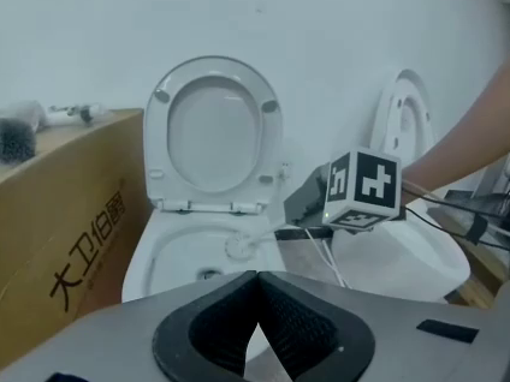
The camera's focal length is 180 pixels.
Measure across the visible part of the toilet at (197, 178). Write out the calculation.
True span: about 37.7 cm
Endpoints: (146, 179), (280, 177)
Span in pixels = sqrt((280 - 146)^2 + (179 - 177)^2) = 134 px
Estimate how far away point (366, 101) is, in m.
0.72
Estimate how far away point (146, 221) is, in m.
0.65
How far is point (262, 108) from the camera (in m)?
0.45
